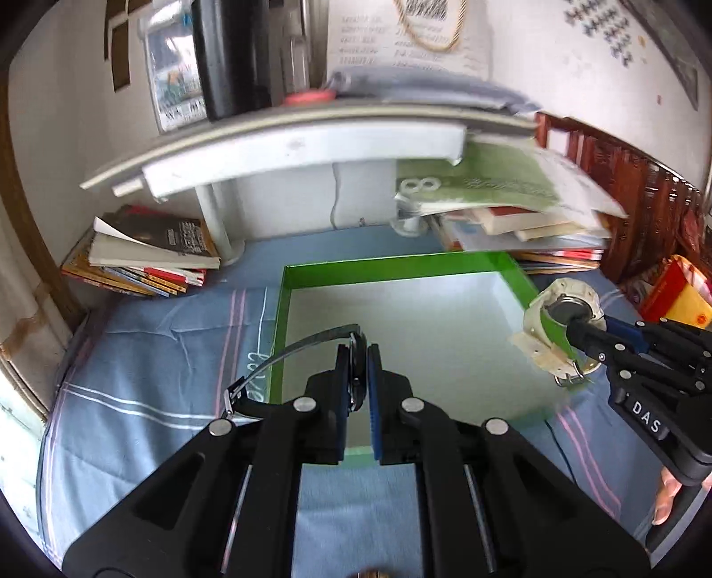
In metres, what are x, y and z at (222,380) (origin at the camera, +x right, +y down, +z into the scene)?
(-0.150, 0.111, 0.269)

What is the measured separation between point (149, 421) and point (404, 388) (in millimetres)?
304

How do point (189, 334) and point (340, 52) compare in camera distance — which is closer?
point (340, 52)

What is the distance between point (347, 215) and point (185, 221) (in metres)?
0.314

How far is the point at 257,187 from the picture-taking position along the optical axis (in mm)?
452

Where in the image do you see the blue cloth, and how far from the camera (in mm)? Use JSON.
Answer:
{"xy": [147, 355], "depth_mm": 285}

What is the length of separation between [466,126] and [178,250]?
40.4 centimetres

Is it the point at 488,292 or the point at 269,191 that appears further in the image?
the point at 269,191

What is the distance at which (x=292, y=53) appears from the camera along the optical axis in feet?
0.731

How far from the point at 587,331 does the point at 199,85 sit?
410 mm

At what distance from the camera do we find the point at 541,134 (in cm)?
43.8

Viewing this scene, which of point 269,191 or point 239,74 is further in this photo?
point 269,191

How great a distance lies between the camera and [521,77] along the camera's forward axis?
367 millimetres

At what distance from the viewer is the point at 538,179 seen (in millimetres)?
269

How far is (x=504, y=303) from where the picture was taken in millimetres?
318

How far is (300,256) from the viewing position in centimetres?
45.8

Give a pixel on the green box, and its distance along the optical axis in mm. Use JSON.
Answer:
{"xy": [391, 266], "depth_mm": 310}

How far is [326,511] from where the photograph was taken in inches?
6.65

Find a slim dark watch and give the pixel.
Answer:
(356, 351)

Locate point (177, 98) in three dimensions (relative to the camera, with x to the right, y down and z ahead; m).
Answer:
(-0.202, -0.208, 0.207)
